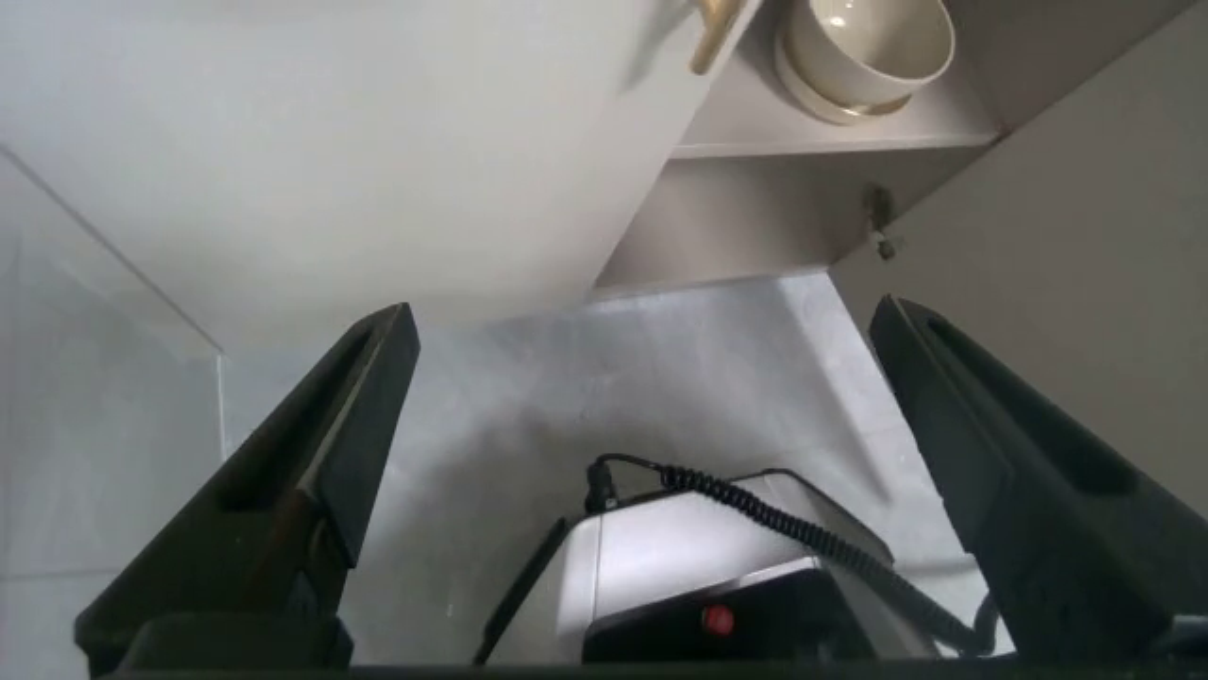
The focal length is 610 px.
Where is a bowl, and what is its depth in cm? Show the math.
Position in the image: (872, 46)
Edge pixels: (791, 53), (954, 53)
Size in the image = 954 - 791 = 163 px
Actual size: about 13.6 cm
Distance = focal length * actual size / size in the image = 610 * 13.6 / 163 = 50.9 cm
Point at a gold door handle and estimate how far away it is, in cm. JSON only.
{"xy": [714, 34], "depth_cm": 30.1}
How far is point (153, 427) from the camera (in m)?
0.526
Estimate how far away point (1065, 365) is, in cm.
55.0
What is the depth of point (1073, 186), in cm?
50.6
